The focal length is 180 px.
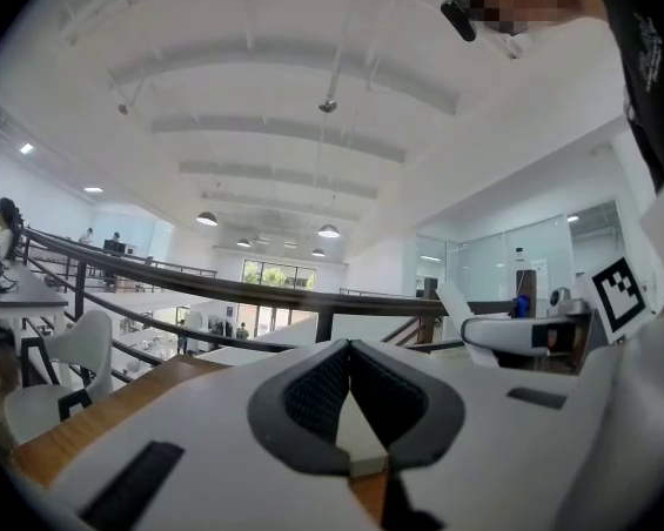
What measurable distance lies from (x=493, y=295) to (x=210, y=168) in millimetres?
7295

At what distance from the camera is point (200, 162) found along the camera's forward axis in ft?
12.326

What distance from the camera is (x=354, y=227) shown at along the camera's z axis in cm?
646.7

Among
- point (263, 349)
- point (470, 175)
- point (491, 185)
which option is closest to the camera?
point (263, 349)

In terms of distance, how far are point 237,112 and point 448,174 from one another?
12.111 ft

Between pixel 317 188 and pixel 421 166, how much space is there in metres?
2.731

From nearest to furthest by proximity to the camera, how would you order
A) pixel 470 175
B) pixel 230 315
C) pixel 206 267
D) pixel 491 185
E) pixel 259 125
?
pixel 491 185, pixel 470 175, pixel 259 125, pixel 206 267, pixel 230 315

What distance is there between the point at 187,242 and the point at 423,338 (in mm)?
7208

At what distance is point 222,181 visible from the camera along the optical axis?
4386 mm

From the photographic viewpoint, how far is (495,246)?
282.2 cm

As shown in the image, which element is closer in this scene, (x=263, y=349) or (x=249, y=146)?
(x=263, y=349)

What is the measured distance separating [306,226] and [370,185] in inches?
120.89

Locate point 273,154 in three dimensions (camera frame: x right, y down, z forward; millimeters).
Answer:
(-1363, -2494, 3522)

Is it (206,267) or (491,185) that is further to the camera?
(206,267)

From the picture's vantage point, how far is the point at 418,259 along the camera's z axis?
3834 millimetres

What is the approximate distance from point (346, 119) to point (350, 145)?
554 millimetres

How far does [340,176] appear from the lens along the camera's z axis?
13.660 ft

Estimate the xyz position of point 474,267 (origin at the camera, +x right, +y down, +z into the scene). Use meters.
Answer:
(3.233, 0.076, 3.364)

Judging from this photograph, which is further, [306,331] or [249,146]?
[249,146]

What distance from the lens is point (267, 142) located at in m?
3.134

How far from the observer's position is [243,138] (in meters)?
2.975

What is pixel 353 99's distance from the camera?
2.026 m

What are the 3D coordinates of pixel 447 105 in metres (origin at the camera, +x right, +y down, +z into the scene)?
(1.583, -2.242, 1.635)
